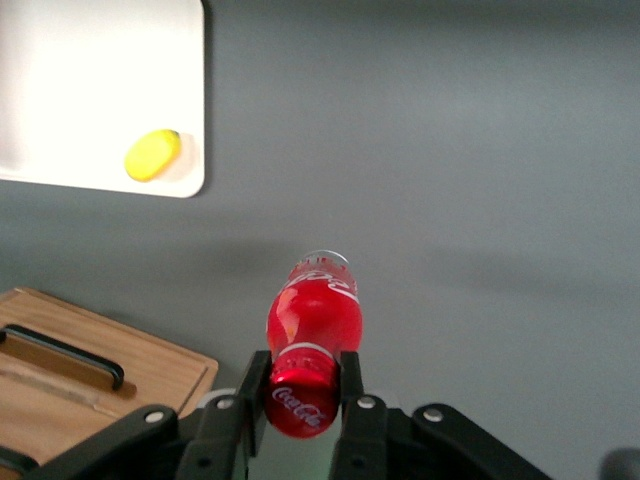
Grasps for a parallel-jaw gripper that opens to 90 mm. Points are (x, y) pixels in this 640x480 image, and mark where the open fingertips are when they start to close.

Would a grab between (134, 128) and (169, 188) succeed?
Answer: Yes

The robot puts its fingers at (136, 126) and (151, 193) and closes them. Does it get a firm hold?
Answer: Yes

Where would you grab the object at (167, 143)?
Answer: [[139, 134], [176, 172]]

